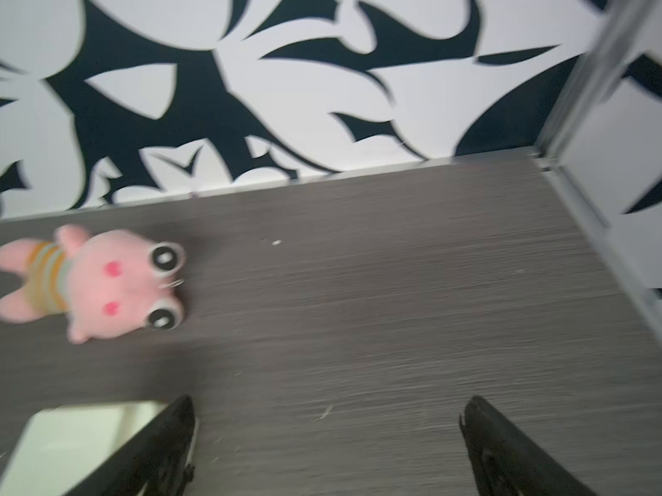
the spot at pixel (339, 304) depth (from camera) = 33.1 cm
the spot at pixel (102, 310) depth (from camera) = 30.1 cm
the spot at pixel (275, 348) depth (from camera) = 31.5 cm
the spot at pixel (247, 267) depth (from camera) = 38.7 cm
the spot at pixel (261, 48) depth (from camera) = 35.7 cm
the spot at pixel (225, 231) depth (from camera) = 44.1 cm
